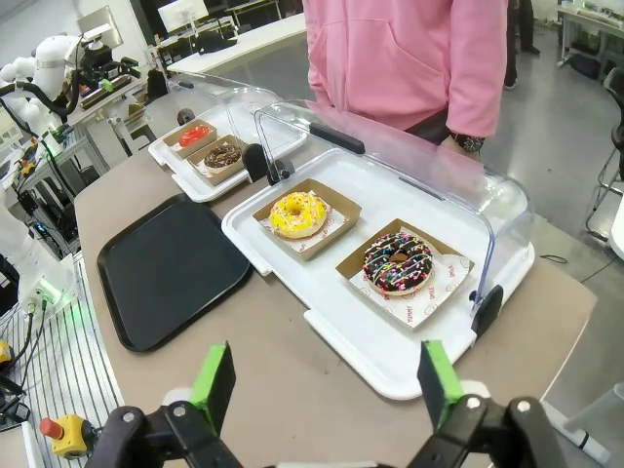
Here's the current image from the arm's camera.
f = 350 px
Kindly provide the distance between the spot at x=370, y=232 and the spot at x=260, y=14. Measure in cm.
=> 470.9 cm
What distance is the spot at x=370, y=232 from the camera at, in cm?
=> 54.4 cm
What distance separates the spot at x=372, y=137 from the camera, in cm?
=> 40.2 cm
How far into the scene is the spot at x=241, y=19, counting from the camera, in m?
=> 3.947 m
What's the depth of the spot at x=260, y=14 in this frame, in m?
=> 4.029 m
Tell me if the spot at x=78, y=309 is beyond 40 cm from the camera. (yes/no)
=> yes
